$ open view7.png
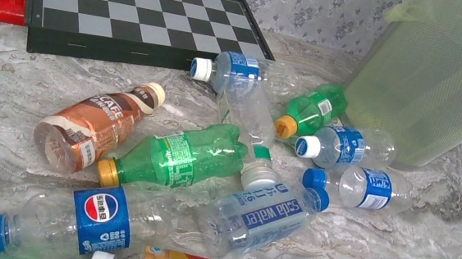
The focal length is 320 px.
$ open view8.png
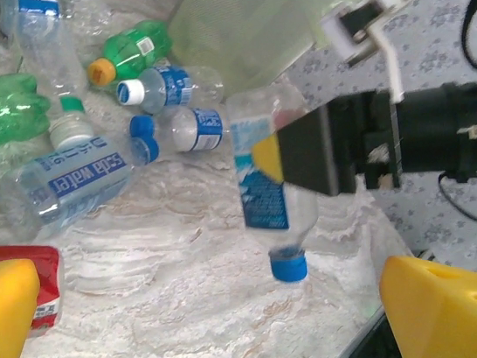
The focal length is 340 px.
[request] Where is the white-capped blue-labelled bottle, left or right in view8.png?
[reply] Left
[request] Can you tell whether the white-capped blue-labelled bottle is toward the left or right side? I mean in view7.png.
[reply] Right
